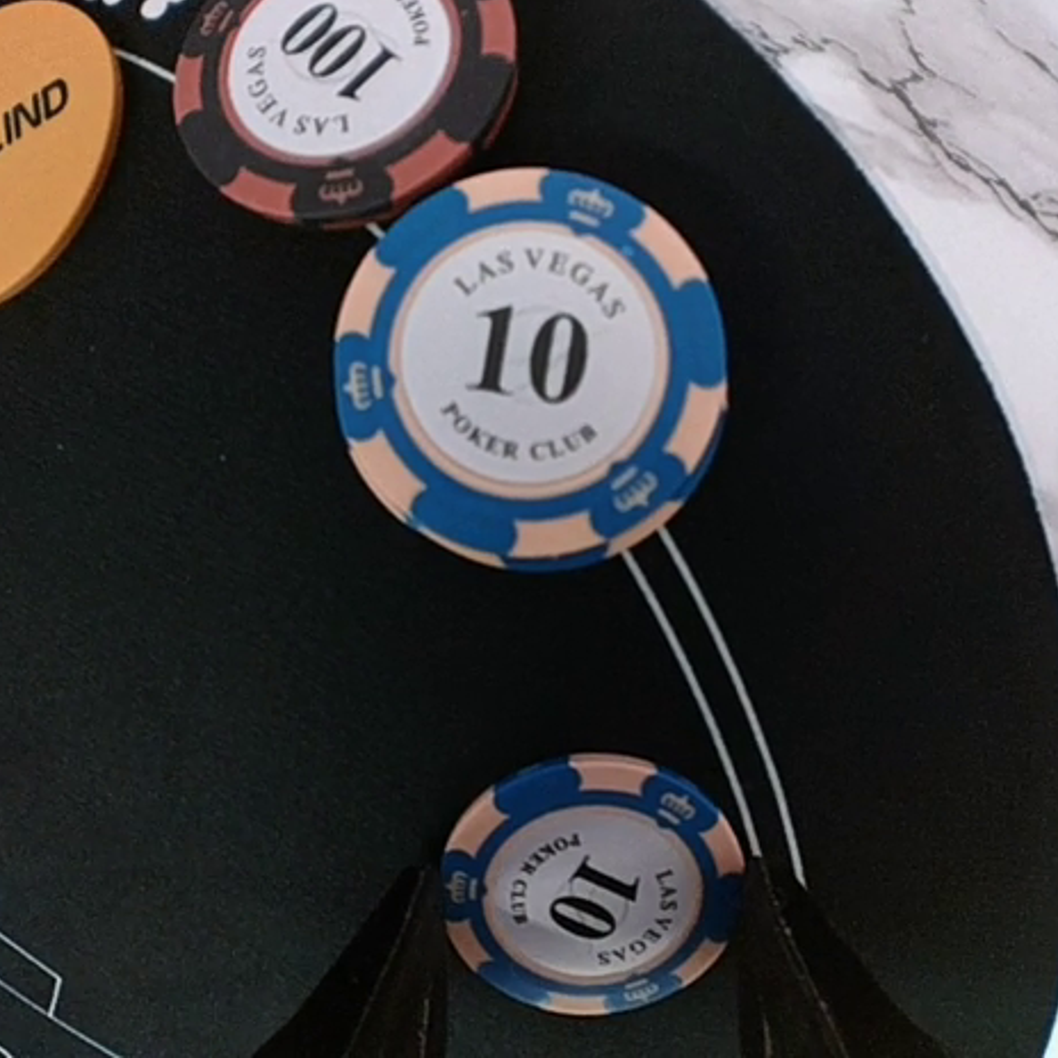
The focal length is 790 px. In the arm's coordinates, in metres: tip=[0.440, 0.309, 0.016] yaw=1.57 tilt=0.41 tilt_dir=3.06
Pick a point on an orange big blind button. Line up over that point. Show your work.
Orange big blind button: at (3, 133)
Spot straight below the gripper: (594, 903)
Offset right in the image ≈ -0.083 m
Offset up in the image ≈ 0.105 m
Image right, in the arm's axes = (cos(yaw), sin(yaw)) = (cos(1.57), sin(1.57)) = (0.001, 1.000)
Image up, in the arm's axes = (-sin(yaw), cos(yaw)) = (-1.000, 0.001)
Move = offset right * image right + offset up * image up = -0.083 * (0.001, 1.000) + 0.105 * (-1.000, 0.001) = (-0.105, -0.083) m
New position = tip + move = (0.440, 0.309) + (-0.105, -0.083) = (0.335, 0.226) m
Distance to move = sqrt((-0.105)^2 + (-0.083)^2) = 0.134 m
Already lined up (within 0.02 m)? 0.134 >= 0.02, so no
